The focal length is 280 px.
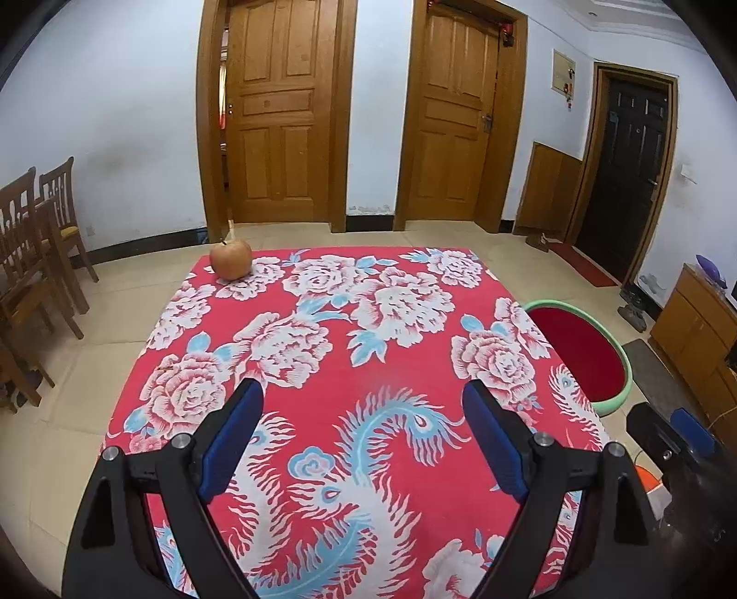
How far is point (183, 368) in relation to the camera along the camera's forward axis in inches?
10.57

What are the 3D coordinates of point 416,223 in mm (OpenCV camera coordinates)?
(410, -656, 2201)

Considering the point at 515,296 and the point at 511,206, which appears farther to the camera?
the point at 511,206

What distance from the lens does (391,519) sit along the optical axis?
16.9 cm

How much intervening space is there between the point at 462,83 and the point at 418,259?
6.850 ft

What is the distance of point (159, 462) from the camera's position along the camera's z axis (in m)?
0.054

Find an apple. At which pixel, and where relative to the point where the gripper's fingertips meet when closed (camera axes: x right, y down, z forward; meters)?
[231,259], offset (-0.202, -0.103, 0.259)

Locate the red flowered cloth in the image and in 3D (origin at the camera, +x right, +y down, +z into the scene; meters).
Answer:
(350, 369), at (-0.016, 0.068, 0.295)

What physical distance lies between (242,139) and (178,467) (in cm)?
220.6

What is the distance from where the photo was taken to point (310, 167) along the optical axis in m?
1.834

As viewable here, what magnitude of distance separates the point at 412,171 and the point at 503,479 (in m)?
2.252

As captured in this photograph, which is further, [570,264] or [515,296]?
[570,264]

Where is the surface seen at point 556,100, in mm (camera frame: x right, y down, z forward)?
(1640, -1755, 1516)

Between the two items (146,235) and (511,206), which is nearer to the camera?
(146,235)

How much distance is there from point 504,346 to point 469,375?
0.079m

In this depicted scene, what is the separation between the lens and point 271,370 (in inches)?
11.20

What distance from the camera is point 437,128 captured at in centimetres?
182.7

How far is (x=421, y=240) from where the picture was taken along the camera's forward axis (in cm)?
194.2

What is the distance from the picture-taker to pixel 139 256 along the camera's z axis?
1.635 metres
